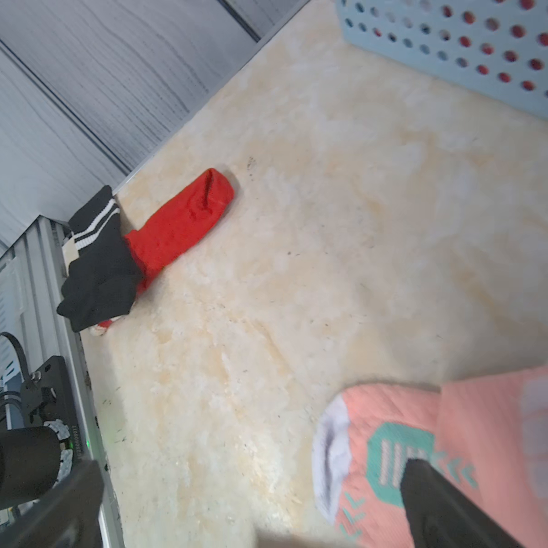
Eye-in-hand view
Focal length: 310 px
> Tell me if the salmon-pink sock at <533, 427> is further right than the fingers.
Yes.
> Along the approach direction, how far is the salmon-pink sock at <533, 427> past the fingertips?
3.6 cm.
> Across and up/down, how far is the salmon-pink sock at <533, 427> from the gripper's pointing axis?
12.4 cm to the right, 2.4 cm down.
